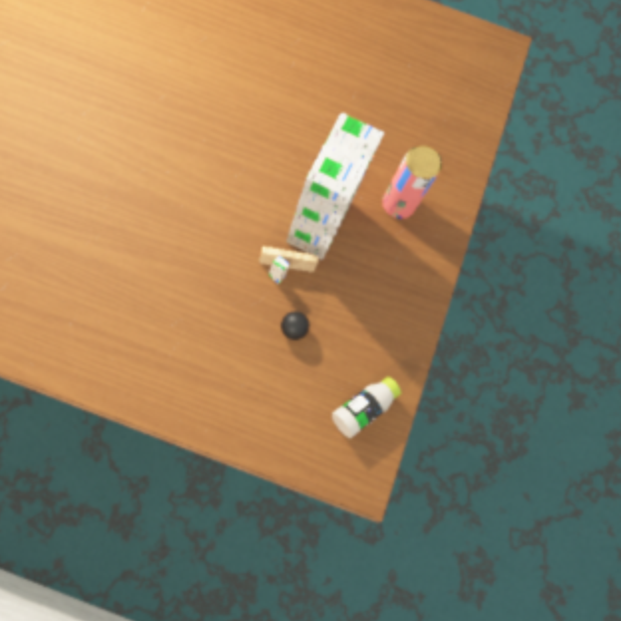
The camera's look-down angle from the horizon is 68 deg.
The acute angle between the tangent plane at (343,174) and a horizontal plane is 0 deg.
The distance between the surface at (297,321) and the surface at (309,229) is 5.3 inches.
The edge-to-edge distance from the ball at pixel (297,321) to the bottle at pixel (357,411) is 4.4 inches.
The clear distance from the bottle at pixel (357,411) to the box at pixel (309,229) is 8.2 inches.
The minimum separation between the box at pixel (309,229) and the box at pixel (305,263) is 0.6 inches.
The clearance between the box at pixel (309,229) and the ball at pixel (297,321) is 4.0 inches.
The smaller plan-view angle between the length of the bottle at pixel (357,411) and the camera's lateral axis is 39 deg.
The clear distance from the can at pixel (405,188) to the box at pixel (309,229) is 1.9 inches.
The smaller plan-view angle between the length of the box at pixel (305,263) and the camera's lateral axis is 6 deg.
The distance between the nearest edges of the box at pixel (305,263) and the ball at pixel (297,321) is 3.0 inches.
